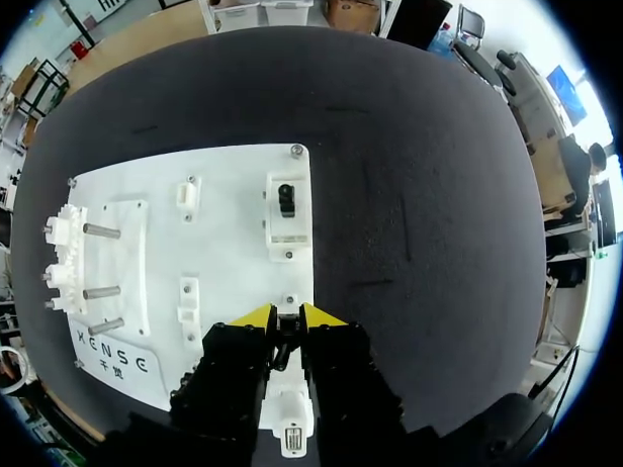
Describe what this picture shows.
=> A black gripper with yellow tips is over a white board fitted with white parts and metal pegs, on a dark table in a cluttered room.
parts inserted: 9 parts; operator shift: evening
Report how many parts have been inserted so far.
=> 9 parts
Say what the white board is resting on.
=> The white board is resting on a dark table.
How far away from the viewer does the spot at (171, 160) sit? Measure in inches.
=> 5.9
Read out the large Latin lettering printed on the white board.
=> It reads "KENSE".
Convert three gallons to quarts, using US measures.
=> Three US gallons is 12 quarts.
